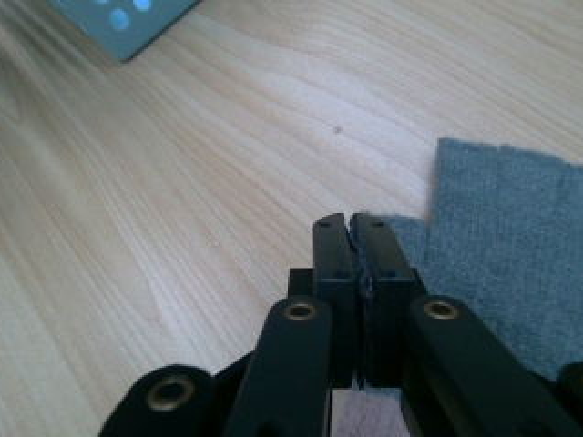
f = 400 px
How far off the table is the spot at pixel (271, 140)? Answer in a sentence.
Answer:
Its height is 0.0 centimetres.
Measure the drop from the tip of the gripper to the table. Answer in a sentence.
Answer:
I'd estimate 4.7 centimetres.
